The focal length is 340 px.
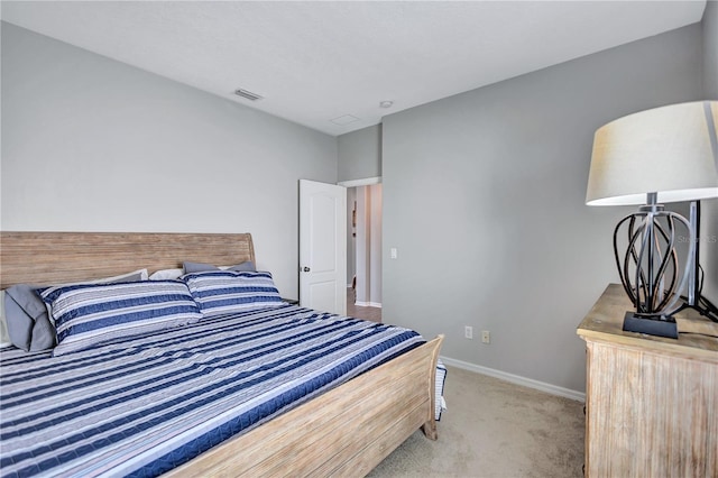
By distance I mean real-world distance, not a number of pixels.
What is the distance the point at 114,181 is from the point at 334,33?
1.98m

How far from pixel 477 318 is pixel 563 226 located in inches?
42.8

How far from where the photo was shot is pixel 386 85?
301cm

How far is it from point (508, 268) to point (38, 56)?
3796 millimetres

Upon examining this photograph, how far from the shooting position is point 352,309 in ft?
19.1

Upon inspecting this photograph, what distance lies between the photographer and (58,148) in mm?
2332

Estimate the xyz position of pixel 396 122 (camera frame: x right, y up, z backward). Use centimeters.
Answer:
(41, 126, -367)

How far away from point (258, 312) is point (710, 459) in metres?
2.43

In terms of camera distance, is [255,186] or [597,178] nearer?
[597,178]

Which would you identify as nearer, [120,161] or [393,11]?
[393,11]

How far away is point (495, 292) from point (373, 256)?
10.7ft

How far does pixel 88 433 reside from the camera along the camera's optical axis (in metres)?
1.02

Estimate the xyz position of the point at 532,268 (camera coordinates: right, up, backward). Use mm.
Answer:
(1440, -247, -2801)

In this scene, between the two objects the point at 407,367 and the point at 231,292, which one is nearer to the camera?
the point at 407,367

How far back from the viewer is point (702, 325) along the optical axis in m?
1.11

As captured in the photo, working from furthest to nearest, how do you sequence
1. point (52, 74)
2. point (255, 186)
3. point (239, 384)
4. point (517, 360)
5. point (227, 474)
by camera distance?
point (255, 186)
point (517, 360)
point (52, 74)
point (239, 384)
point (227, 474)

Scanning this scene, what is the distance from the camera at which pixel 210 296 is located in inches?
100

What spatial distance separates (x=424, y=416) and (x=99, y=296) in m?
2.06

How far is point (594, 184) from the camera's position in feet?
3.66

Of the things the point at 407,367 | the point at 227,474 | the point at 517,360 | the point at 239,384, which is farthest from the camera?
the point at 517,360

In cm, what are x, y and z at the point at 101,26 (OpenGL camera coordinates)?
(-166, 137, -218)

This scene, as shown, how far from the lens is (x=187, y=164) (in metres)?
3.02

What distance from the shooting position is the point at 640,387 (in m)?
0.97
